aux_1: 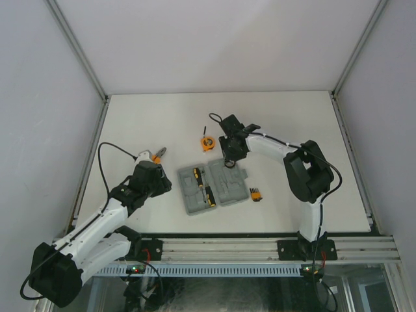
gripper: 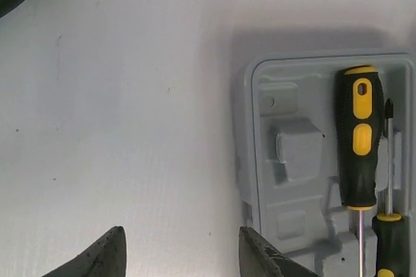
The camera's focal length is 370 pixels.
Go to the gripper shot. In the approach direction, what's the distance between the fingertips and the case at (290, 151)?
6.9 cm
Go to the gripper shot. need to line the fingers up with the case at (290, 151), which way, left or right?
Right
